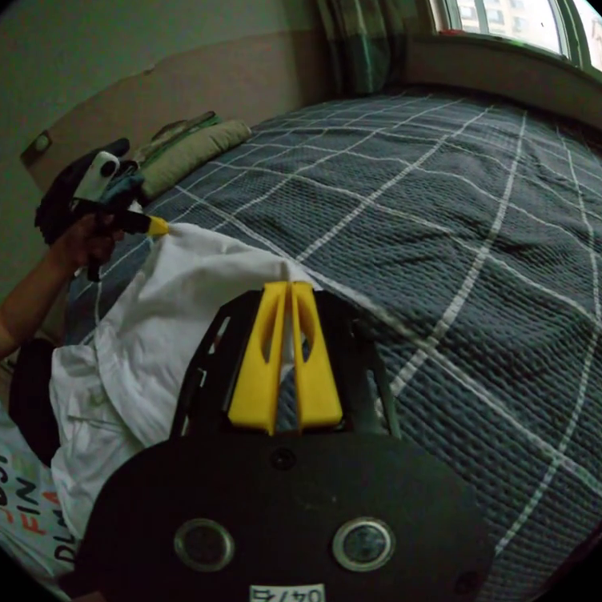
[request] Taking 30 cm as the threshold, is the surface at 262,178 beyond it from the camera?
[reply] yes
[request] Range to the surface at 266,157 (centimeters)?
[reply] 71 cm
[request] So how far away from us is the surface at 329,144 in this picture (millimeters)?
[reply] 654 mm
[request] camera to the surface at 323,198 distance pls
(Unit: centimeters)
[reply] 44 cm
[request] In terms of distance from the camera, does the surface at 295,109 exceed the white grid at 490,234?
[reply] yes
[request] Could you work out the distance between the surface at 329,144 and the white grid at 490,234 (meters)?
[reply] 0.60 m
